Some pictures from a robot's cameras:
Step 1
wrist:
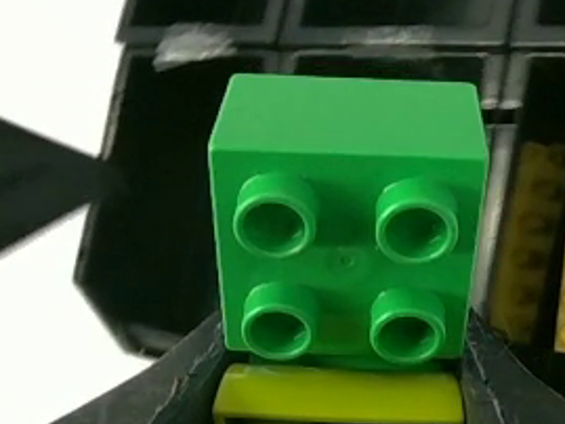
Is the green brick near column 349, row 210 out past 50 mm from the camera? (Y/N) Y
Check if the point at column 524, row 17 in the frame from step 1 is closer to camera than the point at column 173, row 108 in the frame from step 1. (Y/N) Y
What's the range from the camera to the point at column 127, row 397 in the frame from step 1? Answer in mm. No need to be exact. 100
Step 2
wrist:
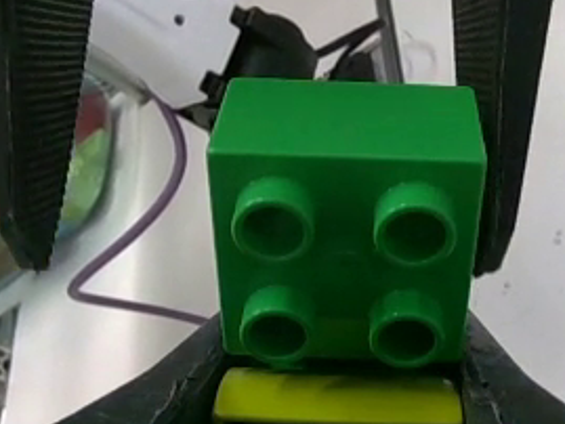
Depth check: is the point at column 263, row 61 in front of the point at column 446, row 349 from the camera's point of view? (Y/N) N
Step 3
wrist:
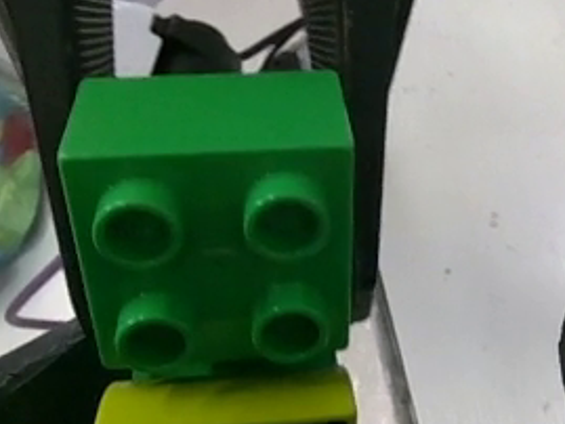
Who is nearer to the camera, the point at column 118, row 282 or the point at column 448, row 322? point at column 118, row 282
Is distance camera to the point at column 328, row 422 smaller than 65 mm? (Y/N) N
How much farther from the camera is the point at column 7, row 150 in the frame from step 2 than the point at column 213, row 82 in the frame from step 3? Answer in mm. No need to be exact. 23
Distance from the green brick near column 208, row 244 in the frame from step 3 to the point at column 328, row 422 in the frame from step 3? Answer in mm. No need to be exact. 30
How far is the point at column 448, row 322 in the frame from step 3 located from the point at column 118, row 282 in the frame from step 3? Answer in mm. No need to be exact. 390
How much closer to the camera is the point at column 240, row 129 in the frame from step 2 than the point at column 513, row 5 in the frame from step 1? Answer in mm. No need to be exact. 225
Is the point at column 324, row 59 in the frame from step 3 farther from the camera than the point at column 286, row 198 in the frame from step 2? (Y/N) Y
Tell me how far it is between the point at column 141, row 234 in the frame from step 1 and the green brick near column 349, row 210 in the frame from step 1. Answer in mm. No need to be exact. 405
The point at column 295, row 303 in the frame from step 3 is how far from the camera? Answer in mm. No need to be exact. 95
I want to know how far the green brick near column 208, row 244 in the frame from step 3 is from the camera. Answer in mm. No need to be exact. 93
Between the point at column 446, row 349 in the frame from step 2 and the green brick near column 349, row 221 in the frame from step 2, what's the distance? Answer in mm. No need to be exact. 24
